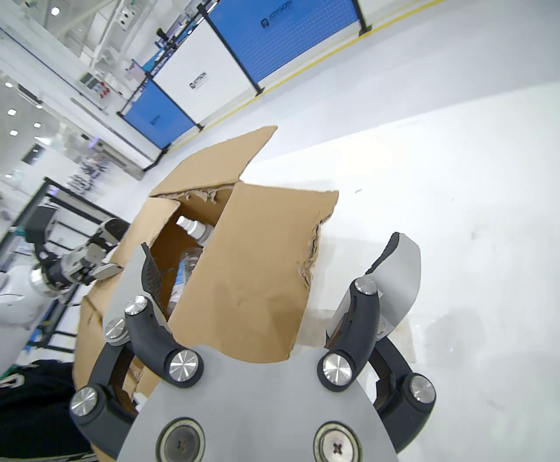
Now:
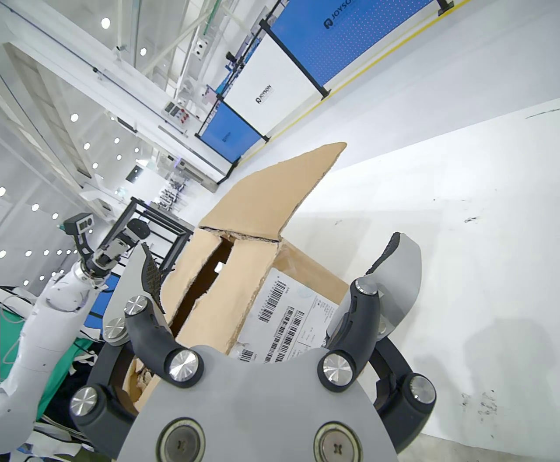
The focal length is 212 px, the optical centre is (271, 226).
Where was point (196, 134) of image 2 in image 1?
[118, 112]
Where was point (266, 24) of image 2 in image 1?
[203, 9]
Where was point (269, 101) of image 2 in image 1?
[204, 88]
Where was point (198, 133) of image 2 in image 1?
[121, 111]
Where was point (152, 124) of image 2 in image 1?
[63, 95]
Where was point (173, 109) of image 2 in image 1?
[90, 80]
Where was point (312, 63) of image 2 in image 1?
[249, 57]
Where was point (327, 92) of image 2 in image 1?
[261, 89]
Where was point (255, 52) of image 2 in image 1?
[191, 35]
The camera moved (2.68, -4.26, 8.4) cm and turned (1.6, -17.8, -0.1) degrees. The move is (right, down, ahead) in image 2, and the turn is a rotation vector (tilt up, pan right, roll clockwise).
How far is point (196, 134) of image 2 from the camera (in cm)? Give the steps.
Same point in image 1: (118, 112)
Lens distortion: too large to triangulate
Depth by eye ≈ 419.6 cm
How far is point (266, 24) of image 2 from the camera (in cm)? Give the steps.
Same point in image 1: (203, 9)
Lens distortion: too large to triangulate
Depth by eye ≈ 235.7 cm
